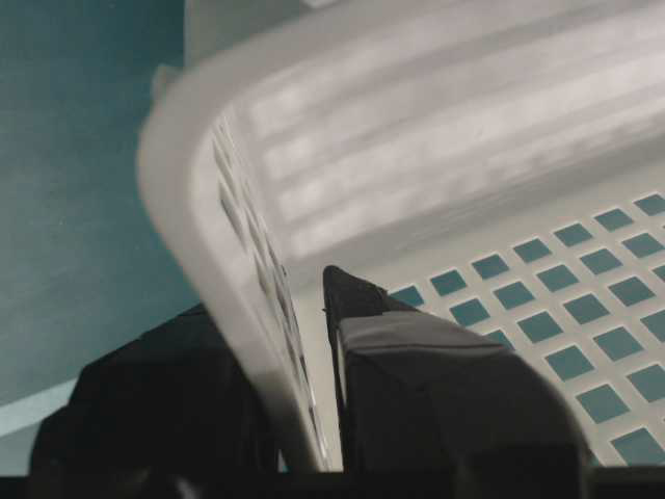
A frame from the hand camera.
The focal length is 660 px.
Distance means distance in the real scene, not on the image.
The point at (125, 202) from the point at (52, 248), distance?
30 millimetres.

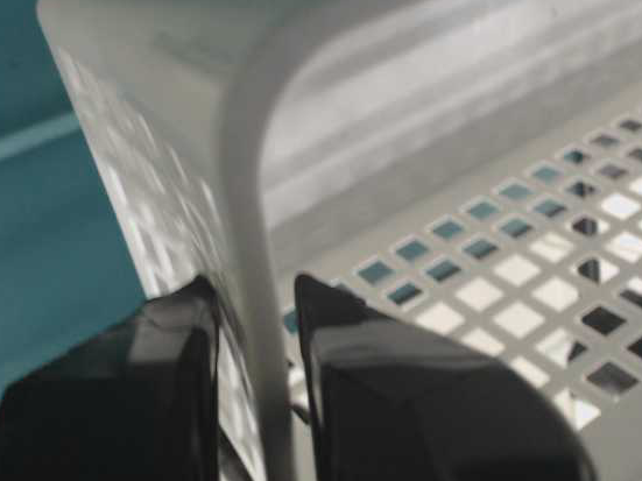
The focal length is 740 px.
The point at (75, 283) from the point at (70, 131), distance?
118 millimetres.

